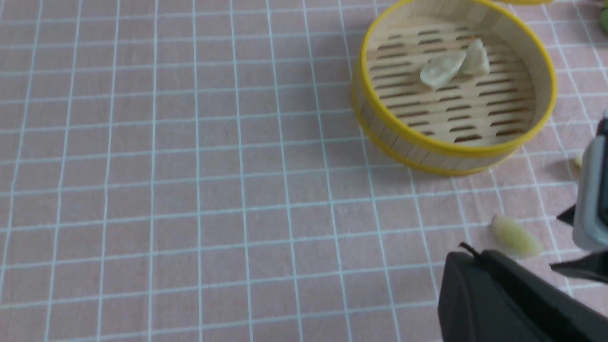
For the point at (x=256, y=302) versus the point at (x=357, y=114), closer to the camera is the point at (x=256, y=302).
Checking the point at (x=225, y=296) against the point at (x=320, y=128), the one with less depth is the point at (x=225, y=296).
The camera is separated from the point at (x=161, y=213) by 46.4 cm.
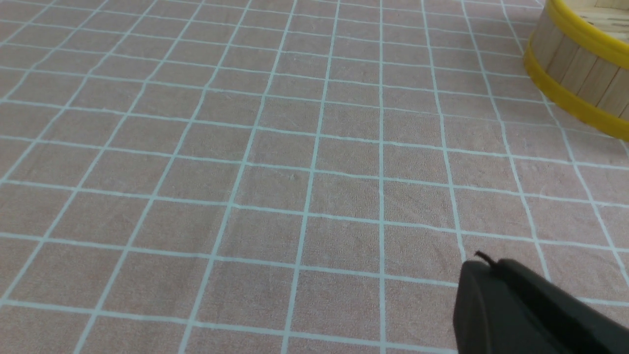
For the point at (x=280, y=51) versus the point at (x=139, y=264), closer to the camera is the point at (x=139, y=264).
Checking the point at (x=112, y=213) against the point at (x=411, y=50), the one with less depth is the point at (x=112, y=213).
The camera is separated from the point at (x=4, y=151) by 31.4 cm.
